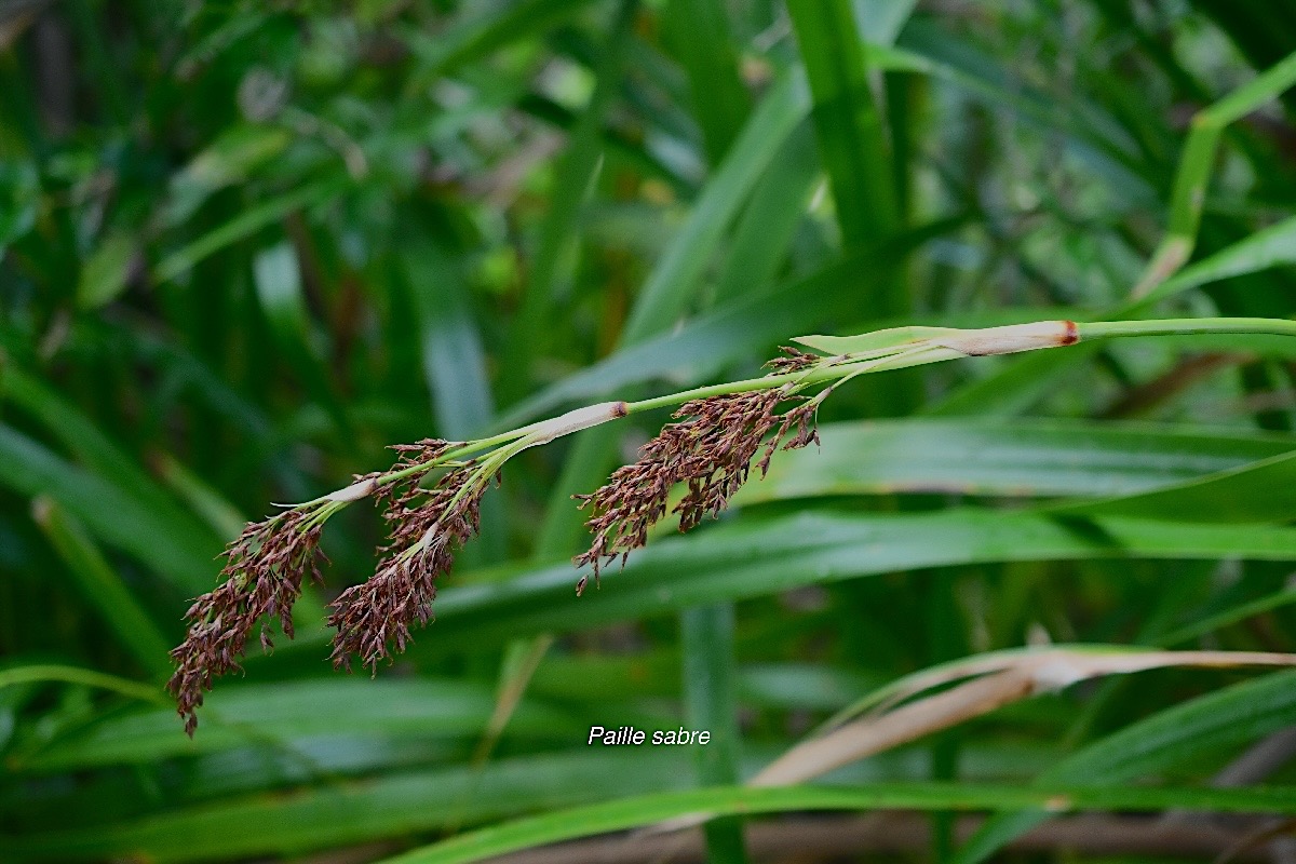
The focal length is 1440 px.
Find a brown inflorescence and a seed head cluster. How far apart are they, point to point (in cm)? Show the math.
Brown inflorescence: pixel (698, 462), depth ≈ 38.4 cm
Seed head cluster: pixel (453, 520), depth ≈ 39.5 cm
Gap across the image ≈ 6.8 cm
Depth gap = 39.5 − 38.4 = 1.1 cm
Distance = √(gap across the image² + depth gap²) = √(6.8² + 1.1²) = 6.9 cm
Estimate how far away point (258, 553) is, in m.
0.404
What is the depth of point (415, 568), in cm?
39.6
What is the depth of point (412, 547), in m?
0.395
